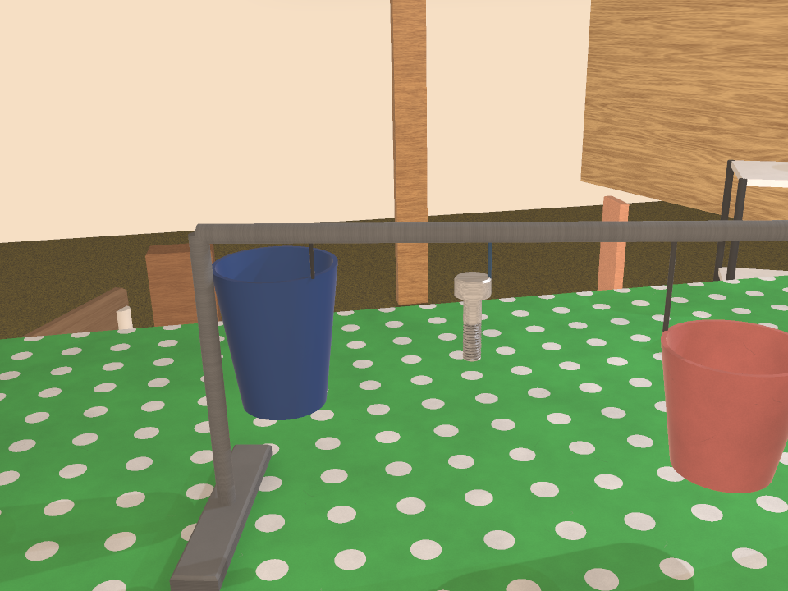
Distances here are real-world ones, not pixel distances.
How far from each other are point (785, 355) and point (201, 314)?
36.3 cm

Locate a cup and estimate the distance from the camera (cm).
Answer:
[278,327], 49.7 cm

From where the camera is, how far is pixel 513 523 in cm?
54.2

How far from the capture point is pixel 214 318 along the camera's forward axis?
504 millimetres

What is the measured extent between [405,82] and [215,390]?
294.5cm

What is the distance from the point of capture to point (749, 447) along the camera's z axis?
0.449m

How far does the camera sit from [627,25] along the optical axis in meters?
5.504

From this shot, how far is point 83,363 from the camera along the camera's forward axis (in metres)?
0.812

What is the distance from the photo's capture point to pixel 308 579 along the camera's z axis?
0.492m

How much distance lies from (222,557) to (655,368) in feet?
1.527

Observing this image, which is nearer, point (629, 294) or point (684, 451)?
point (684, 451)

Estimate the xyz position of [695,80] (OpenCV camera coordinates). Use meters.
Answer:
(1.947, -1.386, 5.084)

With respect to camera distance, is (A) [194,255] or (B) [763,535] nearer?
(A) [194,255]

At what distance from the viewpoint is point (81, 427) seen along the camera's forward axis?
2.243ft

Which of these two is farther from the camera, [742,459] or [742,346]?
[742,346]

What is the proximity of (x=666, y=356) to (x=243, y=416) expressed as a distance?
38.1cm

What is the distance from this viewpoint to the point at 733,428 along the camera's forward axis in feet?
1.459

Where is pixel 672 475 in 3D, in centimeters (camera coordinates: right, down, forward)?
(21.0, 13.6, 59.3)
